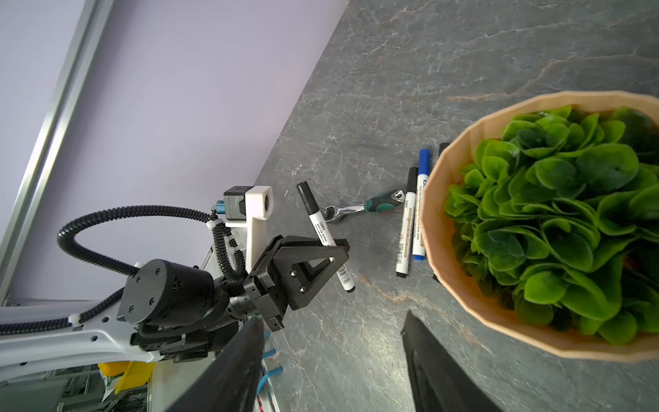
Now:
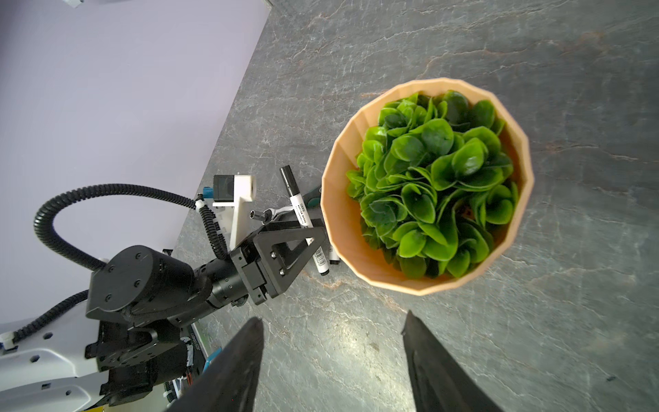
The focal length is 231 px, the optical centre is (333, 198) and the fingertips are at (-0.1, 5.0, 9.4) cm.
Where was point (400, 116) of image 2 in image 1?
[538, 132]
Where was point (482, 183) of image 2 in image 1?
out of view
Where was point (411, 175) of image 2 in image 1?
[559, 208]
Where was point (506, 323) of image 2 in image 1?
[635, 398]
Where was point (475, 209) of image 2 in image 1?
[652, 264]
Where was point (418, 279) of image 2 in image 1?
[540, 328]
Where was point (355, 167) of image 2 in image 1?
[457, 182]
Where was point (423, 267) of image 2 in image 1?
[548, 315]
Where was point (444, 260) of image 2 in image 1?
[595, 319]
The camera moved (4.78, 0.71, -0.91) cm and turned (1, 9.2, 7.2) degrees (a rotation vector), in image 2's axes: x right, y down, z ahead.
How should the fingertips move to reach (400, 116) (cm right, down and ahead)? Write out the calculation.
Same point in image 1: (538, 132)
Lens distortion: small
Corrected for the turn = (538, 132) rotated by (-1, -9.2, -7.2) degrees = (471, 123)
Parallax in x = 471 - 400 = 71 px
Pixels from centre = 471 - 333 = 138 px
Depth = (focal length * move right - pixels from centre * move ahead) / parallax = (231 * 4.78 - 138 * (-0.91)) / 71 = (1104.18 - (-125.58)) / 71 = 1229.76 / 71 = 17.3 cm
Right of the camera ≈ 5.0 cm
Down from the camera ≈ -5.7 cm
Offset = (right, down, depth) - fingertips = (5.0, -5.7, 17.3) - (-0.1, 5.0, 9.4) = (5.1, -10.7, 7.9) cm
Between the fingers? no
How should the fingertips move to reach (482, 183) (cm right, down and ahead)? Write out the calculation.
Same point in image 1: out of view, so can't triangulate
Depth by eye ≈ 13.1 cm
Right of the camera = (x - centre x) * depth / focal length = (482 - 333) * 13.1 / 231 = 8.4 cm
Down from the camera = (y - centre y) * depth / focal length = (183 - 198) * 13.1 / 231 = -0.9 cm
Offset = (right, down, depth) - fingertips = (8.4, -0.9, 13.1) - (-0.1, 5.0, 9.4) = (8.5, -5.9, 3.7) cm
Between the fingers? no
